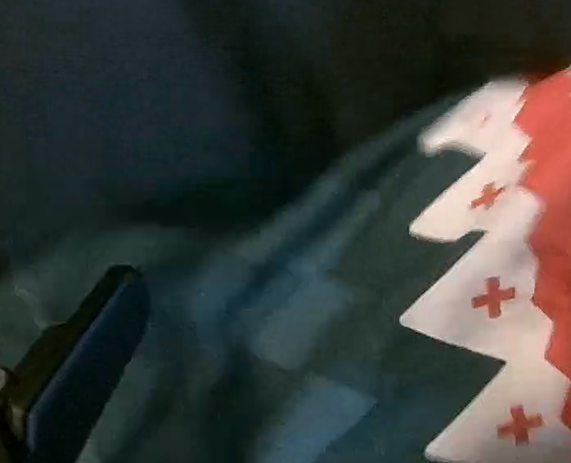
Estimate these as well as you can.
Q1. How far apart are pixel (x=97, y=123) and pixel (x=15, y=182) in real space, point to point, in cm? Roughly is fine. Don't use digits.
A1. four centimetres

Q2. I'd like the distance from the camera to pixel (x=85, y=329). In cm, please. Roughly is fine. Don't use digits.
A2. nine centimetres

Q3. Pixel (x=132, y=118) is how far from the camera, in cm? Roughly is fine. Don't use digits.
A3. sixteen centimetres

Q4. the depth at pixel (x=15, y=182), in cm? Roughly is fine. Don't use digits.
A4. seventeen centimetres

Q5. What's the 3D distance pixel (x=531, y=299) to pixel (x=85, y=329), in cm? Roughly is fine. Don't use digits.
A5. nine centimetres

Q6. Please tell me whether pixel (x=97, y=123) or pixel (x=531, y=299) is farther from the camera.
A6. pixel (x=97, y=123)

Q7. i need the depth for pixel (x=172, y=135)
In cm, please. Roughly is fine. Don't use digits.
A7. sixteen centimetres

